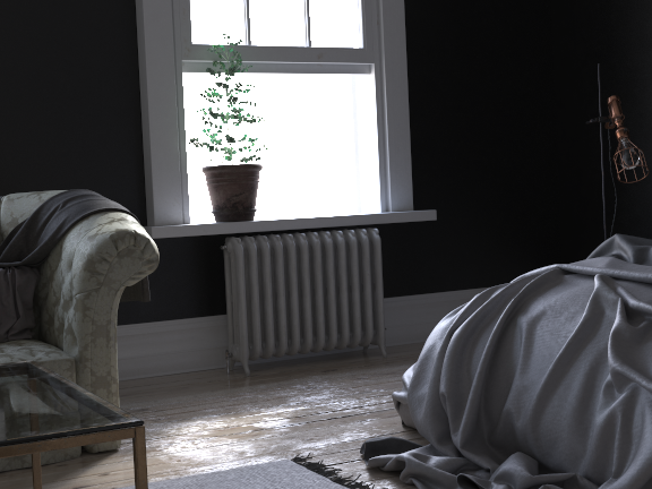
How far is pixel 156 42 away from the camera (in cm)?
589

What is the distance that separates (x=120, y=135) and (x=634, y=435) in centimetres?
372

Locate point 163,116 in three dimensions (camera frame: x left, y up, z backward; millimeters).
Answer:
(968, 765, -5920)

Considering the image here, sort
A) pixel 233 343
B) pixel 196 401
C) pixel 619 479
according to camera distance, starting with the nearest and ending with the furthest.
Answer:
1. pixel 619 479
2. pixel 196 401
3. pixel 233 343

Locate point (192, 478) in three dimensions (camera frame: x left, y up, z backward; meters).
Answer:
(0.50, -0.88, -3.77)

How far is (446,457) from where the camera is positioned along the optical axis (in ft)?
12.0

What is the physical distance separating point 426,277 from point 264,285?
4.80ft

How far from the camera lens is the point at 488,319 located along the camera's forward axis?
13.2 feet

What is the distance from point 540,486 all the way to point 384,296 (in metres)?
3.49

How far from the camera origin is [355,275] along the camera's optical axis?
631cm

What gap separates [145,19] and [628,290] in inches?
133

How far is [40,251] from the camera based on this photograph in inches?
179

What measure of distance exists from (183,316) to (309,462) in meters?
2.40

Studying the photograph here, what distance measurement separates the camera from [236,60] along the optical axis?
613 cm

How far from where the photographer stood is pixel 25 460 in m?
4.00

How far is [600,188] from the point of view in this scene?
723cm

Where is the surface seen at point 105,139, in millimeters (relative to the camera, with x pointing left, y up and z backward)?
(1309, 623, -5890)

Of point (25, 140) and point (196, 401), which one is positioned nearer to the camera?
point (196, 401)

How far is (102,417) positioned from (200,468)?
1732 mm

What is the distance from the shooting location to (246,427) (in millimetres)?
4609

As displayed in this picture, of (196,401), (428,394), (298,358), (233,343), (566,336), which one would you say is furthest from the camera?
(298,358)

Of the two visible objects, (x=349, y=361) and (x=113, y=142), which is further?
(x=349, y=361)
